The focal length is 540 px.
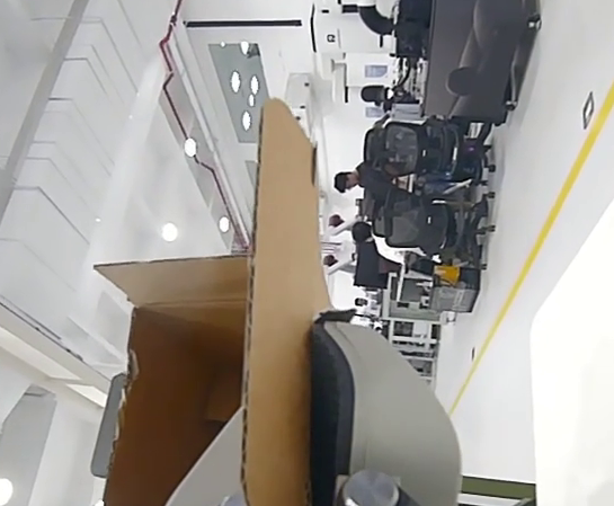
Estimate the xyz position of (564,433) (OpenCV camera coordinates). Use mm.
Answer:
(254, 177, 502)

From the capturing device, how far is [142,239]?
18.374 ft

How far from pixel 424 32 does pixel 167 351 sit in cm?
378.8

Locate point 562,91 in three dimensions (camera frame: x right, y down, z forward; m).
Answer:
(1.272, -0.805, 2.838)

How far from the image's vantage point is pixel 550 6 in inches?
131.06

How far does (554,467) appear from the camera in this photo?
0.519 meters

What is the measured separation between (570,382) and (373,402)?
0.496 meters

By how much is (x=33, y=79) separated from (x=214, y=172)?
2.740 m

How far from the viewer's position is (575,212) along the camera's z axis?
2.424 meters

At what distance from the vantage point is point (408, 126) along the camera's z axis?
4227 millimetres

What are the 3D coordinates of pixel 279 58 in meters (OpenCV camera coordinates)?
(-0.350, -2.204, 6.776)

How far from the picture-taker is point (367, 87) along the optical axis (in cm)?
416.5

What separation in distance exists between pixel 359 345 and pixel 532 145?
11.666 feet

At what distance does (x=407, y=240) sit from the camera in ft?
13.984

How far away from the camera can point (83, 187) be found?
471.6 cm

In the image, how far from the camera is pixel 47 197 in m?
4.335
